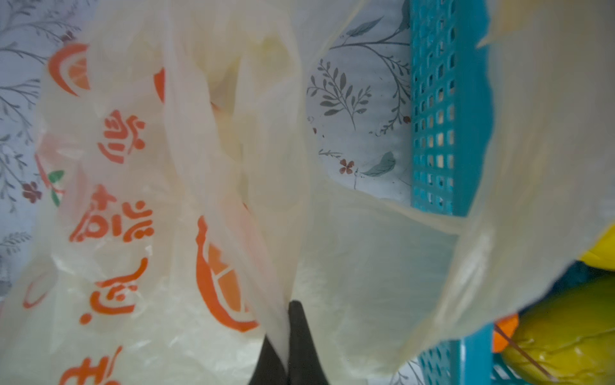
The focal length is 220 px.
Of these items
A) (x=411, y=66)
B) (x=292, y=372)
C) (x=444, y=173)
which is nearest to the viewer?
(x=292, y=372)

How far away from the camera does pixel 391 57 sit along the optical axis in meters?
0.17

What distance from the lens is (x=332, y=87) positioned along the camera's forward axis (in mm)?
170

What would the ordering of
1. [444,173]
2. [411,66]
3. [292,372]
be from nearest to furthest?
[292,372] → [444,173] → [411,66]

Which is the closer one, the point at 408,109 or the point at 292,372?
the point at 292,372

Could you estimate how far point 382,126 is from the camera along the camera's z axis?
0.565 feet

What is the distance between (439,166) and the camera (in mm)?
128

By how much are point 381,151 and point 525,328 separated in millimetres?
152

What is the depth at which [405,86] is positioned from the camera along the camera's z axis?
169 mm

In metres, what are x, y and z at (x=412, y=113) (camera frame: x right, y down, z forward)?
(0.097, -0.057, 0.167)

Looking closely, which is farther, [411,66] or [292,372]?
[411,66]

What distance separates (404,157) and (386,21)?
0.326 feet

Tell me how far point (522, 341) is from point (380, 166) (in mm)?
148

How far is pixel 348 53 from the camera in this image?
16.8cm

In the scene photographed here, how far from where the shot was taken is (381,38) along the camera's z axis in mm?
166

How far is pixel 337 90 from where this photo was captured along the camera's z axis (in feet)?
0.56

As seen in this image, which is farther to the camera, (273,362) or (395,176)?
(395,176)

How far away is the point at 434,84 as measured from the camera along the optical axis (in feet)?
0.42

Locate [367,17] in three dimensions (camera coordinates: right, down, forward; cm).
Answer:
(6.1, -12.5, 16.5)

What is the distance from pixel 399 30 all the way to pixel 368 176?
10.8 cm

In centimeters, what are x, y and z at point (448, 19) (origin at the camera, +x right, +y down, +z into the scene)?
(7.7, -7.7, 10.3)

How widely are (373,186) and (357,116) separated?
55 mm

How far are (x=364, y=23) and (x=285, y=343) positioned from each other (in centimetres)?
20.2
